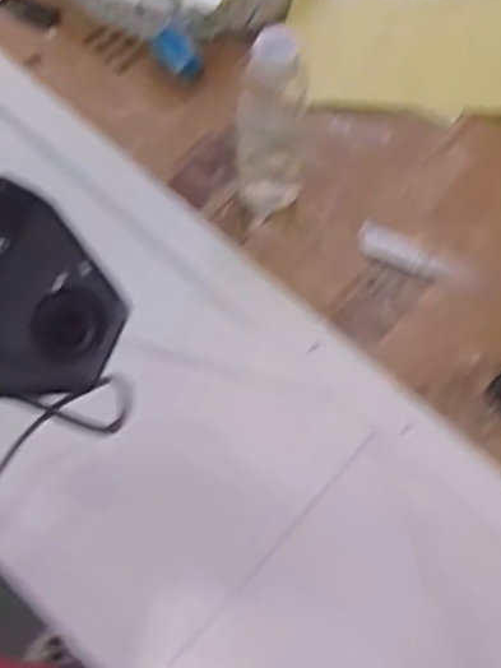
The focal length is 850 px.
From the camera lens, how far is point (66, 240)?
0.132 m

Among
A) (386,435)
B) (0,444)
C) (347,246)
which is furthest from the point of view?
(347,246)

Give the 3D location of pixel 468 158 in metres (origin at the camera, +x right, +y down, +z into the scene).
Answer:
(0.187, -0.151, 0.723)

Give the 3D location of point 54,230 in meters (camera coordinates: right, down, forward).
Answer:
(-0.030, -0.016, 0.130)

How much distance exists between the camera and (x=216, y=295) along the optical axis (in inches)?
25.64

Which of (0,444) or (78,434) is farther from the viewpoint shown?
(78,434)

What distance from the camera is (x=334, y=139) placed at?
73.4 centimetres

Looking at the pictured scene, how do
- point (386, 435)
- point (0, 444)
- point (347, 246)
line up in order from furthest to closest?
point (347, 246), point (386, 435), point (0, 444)

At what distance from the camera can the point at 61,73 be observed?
757mm

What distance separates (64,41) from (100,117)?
3.45 inches

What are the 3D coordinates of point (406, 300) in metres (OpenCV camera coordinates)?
(0.127, -0.028, 0.693)

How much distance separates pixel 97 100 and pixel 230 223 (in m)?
0.165

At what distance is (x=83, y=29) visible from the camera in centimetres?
76.9

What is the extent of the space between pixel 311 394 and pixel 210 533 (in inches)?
5.39

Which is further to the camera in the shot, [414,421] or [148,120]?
[148,120]

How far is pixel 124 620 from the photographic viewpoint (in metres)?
0.666

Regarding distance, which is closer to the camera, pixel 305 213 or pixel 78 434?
pixel 78 434

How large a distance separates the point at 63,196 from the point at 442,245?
1.037 ft

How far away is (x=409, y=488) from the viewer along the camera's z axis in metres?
0.626

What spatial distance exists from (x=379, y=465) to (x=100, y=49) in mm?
447

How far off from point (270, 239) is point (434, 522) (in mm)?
266

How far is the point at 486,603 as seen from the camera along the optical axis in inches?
23.41

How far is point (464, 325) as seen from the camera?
26.69 inches
